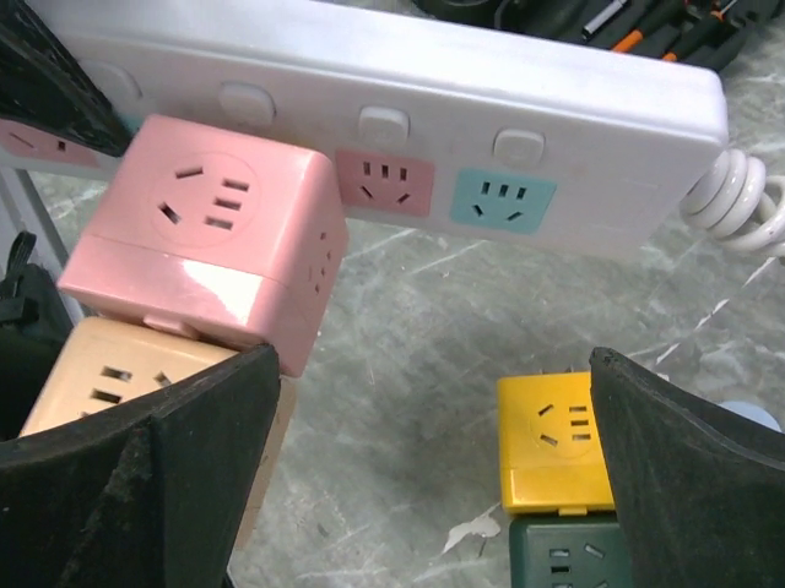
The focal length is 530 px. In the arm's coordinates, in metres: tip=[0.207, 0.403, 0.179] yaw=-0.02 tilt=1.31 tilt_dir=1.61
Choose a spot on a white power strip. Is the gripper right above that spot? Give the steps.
White power strip: pixel (512, 137)
Going straight down, the gripper lands at: (500, 447)
Error right in the picture ≈ 0.027 m
Error up in the picture ≈ 0.065 m
Picture right, in the arm's axes = (cos(yaw), sin(yaw)) = (cos(-0.02), sin(-0.02)) = (1.000, -0.020)
Picture up, in the arm's axes = (-sin(yaw), cos(yaw)) = (0.020, 1.000)
Move = error right × picture right + error up × picture up = 0.027 × (1.000, -0.020) + 0.065 × (0.020, 1.000) = (0.028, 0.064) m
Goal = tip + move = (0.207, 0.403) + (0.028, 0.064) = (0.235, 0.467) m
Distance to move = √(0.028² + 0.064²) = 0.070 m
Lined up (within 0.02 m)? 0.070 ≥ 0.02, so no
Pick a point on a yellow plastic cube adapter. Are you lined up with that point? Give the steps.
Yellow plastic cube adapter: pixel (551, 456)
Going straight down, the gripper lands at: (500, 447)
Error right in the picture ≈ 0.029 m
Error up in the picture ≈ -0.013 m
Picture right, in the arm's axes = (cos(yaw), sin(yaw)) = (cos(-0.02), sin(-0.02)) = (1.000, -0.020)
Picture up, in the arm's axes = (-sin(yaw), cos(yaw)) = (0.020, 1.000)
Move = error right × picture right + error up × picture up = 0.029 × (1.000, -0.020) + (-0.013) × (0.020, 1.000) = (0.029, -0.014) m
Goal = tip + move = (0.207, 0.403) + (0.029, -0.014) = (0.236, 0.389) m
Distance to move = √(0.029² + (-0.014)²) = 0.032 m
Lined up (within 0.02 m)? 0.032 ≥ 0.02, so no
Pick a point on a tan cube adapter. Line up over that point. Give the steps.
Tan cube adapter: pixel (122, 360)
Going straight down, the gripper lands at: (500, 447)
Error right in the picture ≈ -0.081 m
Error up in the picture ≈ -0.003 m
Picture right, in the arm's axes = (cos(yaw), sin(yaw)) = (cos(-0.02), sin(-0.02)) = (1.000, -0.020)
Picture up, in the arm's axes = (-sin(yaw), cos(yaw)) = (0.020, 1.000)
Move = error right × picture right + error up × picture up = -0.081 × (1.000, -0.020) + (-0.003) × (0.020, 1.000) = (-0.081, -0.001) m
Goal = tip + move = (0.207, 0.403) + (-0.081, -0.001) = (0.126, 0.402) m
Distance to move = √((-0.081)² + (-0.001)²) = 0.081 m
Lined up before moving (within 0.02 m)? 0.081 ≥ 0.02, so no
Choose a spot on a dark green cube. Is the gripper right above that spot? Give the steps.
Dark green cube: pixel (569, 554)
Going straight down, the gripper lands at: (500, 447)
Error right in the picture ≈ 0.034 m
Error up in the picture ≈ -0.052 m
Picture right, in the arm's axes = (cos(yaw), sin(yaw)) = (cos(-0.02), sin(-0.02)) = (1.000, -0.020)
Picture up, in the arm's axes = (-sin(yaw), cos(yaw)) = (0.020, 1.000)
Move = error right × picture right + error up × picture up = 0.034 × (1.000, -0.020) + (-0.052) × (0.020, 1.000) = (0.033, -0.053) m
Goal = tip + move = (0.207, 0.403) + (0.033, -0.053) = (0.240, 0.350) m
Distance to move = √(0.033² + (-0.053)²) = 0.062 m
Lined up (within 0.02 m)? 0.062 ≥ 0.02, so no
